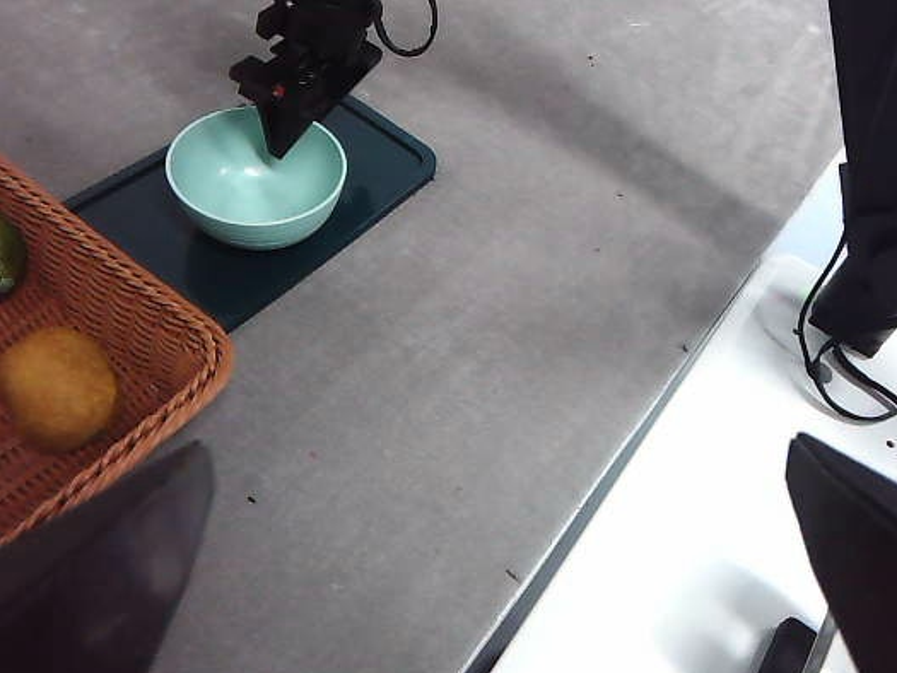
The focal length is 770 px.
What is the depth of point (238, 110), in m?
0.575
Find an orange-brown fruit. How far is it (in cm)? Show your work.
Pixel: (57, 390)
Edges: (32, 332), (86, 441)
Apparent size = √((86 - 32)² + (441 - 332)²) = 122 px
Physical size ≈ 6.7 cm
Depth = focal length × physical size / apparent size = 770 × 6.7 / 122 = 42.3 cm
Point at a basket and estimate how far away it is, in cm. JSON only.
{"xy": [99, 325], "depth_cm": 48.7}
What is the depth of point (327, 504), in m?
0.461
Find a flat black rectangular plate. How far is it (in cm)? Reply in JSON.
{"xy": [380, 158], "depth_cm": 65.1}
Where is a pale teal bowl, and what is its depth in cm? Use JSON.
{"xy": [255, 176], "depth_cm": 59.8}
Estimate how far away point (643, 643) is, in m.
0.448
